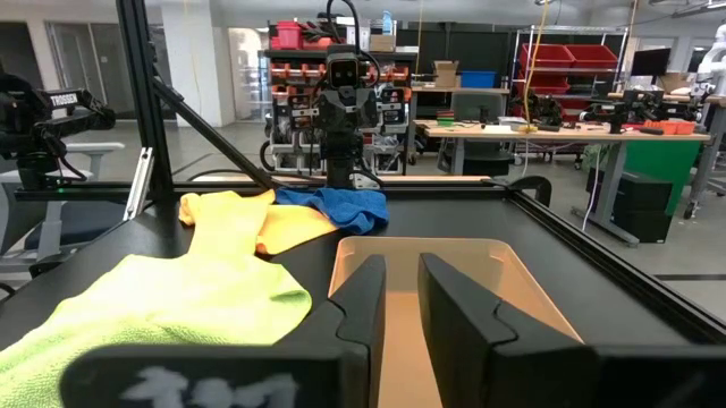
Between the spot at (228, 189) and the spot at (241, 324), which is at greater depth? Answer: Looks like the spot at (228, 189).
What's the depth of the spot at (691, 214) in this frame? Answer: Around 112.8 inches.
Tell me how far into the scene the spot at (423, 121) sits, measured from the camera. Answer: It's 100.0 inches away.
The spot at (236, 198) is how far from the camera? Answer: The spot at (236, 198) sits about 26.1 inches away.
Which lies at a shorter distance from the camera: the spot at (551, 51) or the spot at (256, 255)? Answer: That would be the spot at (256, 255).
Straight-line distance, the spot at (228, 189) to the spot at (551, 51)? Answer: approx 147.1 inches
